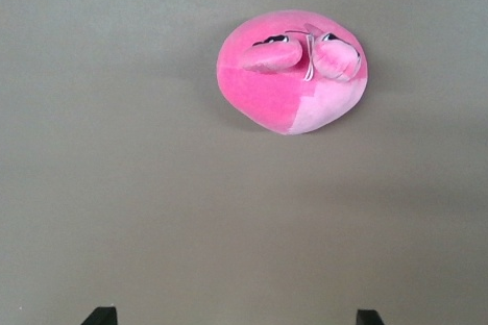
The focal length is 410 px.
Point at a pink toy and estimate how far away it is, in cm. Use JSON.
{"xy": [293, 71], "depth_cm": 41.8}
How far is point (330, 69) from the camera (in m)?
0.397
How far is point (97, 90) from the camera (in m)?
0.588
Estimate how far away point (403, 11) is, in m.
0.522
